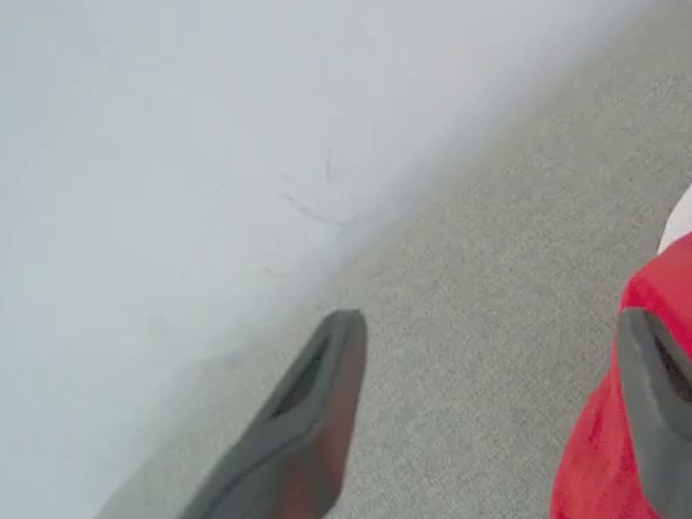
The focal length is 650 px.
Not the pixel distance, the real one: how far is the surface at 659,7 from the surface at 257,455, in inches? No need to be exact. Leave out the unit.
21
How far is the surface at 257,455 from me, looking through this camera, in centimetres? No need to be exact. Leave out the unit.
8
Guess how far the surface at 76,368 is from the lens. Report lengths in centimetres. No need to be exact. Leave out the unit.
55
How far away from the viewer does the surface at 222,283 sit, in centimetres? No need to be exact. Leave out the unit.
54
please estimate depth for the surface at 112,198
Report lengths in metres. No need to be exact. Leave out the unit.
0.47
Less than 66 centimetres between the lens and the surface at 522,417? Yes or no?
yes
